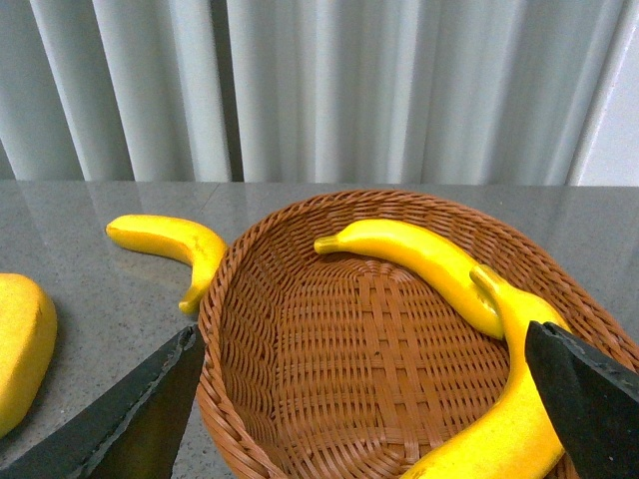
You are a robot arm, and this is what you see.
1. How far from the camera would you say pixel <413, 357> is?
29.2 centimeters.
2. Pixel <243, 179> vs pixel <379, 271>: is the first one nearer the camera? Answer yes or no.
No.
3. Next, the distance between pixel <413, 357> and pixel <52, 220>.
48.5 centimeters.
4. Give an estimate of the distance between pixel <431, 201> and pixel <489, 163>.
29.6 centimeters.
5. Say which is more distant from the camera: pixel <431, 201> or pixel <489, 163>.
Pixel <489, 163>.
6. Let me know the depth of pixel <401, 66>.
55.8 centimeters.
